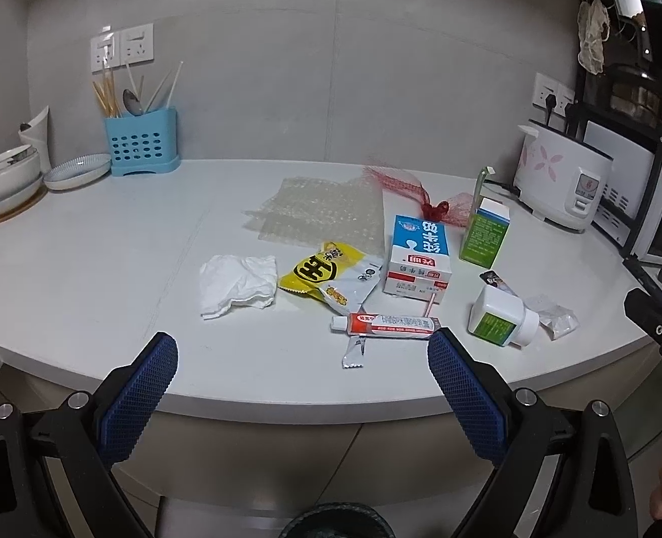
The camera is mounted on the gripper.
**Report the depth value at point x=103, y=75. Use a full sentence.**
The picture puts point x=103, y=75 at a depth of 414 mm.

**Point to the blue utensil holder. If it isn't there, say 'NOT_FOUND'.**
x=141, y=142

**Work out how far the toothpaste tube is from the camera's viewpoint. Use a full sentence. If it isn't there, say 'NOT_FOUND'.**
From where the picture was taken, the toothpaste tube is about 263 mm away.

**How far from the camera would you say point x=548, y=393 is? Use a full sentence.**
The range from the camera to point x=548, y=393 is 322 mm.

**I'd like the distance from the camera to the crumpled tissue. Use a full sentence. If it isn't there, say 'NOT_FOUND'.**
Looking through the camera, the crumpled tissue is about 282 mm away.

